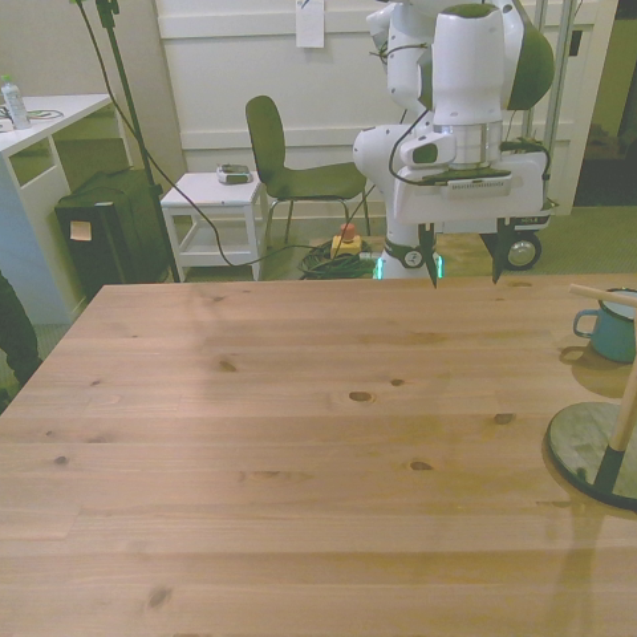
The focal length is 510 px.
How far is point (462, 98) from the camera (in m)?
0.617
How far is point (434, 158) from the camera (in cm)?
65.1
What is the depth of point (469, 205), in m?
0.691
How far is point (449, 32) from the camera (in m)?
0.597
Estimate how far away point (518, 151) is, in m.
0.673
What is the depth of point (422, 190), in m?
0.688
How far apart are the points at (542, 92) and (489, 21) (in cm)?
15.6
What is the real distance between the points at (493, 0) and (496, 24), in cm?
20.8
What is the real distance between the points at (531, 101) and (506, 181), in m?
0.123
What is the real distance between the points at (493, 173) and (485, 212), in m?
0.053
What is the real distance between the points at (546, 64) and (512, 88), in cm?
4.8
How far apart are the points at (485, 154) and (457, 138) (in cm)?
4.1
